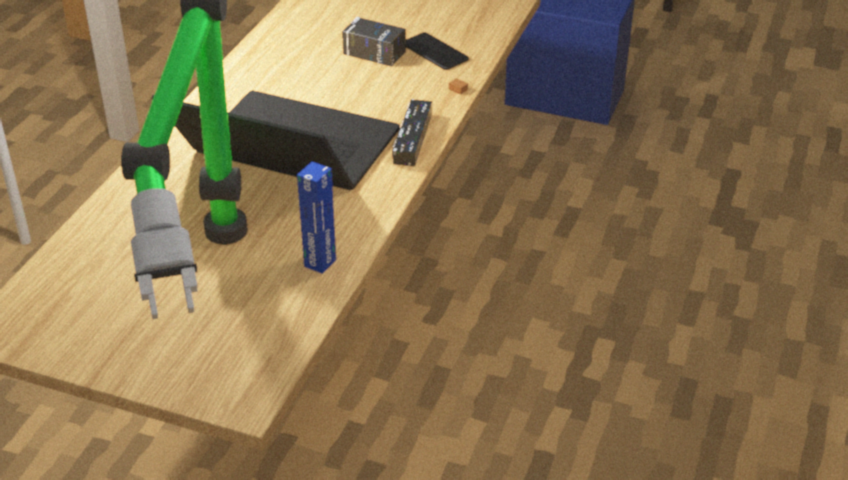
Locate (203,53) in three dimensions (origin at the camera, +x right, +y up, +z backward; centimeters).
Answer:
(-37.3, 31.6, -209.1)

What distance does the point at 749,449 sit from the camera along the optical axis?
111.94 inches

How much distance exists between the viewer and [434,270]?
131.48 inches

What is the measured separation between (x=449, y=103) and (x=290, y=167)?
43.2cm

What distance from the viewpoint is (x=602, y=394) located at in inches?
117.28

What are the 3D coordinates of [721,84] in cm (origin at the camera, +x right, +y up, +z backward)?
(98.4, 51.4, -408.7)

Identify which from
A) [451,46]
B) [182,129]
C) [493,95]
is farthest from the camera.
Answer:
[493,95]

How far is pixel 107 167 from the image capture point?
3711 mm

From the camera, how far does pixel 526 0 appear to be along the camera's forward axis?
304.1cm

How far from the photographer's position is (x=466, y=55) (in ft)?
9.24

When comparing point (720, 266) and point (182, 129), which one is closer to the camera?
point (182, 129)

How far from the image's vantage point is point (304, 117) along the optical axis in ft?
8.55

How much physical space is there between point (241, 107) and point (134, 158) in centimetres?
66.7

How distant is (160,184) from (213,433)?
1.335 feet

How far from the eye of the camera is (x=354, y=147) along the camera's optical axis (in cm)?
252.1

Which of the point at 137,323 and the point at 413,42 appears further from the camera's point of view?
the point at 413,42

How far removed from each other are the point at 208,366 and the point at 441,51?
3.576 feet

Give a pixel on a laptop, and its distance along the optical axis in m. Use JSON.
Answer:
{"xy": [295, 145], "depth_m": 2.298}
